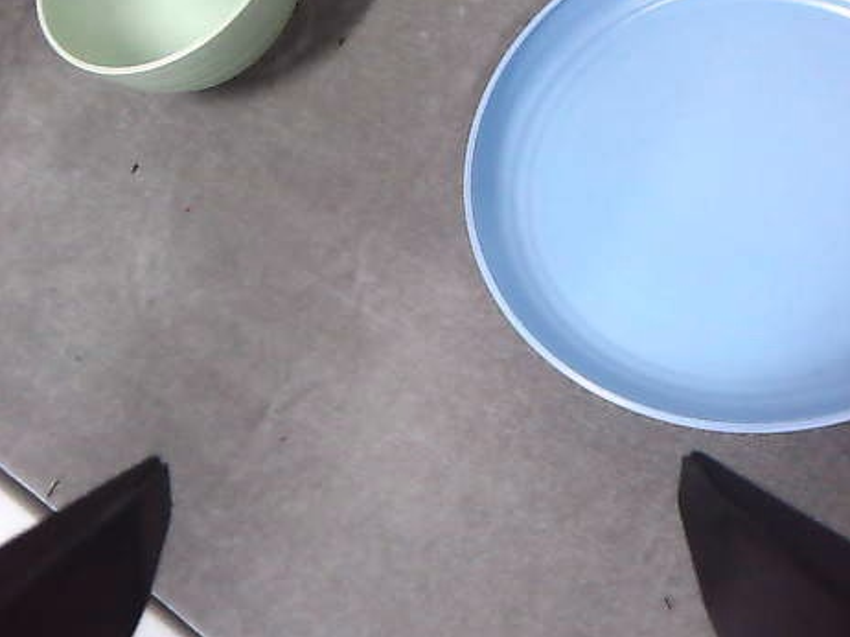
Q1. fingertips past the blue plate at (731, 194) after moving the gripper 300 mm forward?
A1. yes

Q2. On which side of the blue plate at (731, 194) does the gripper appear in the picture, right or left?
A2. left

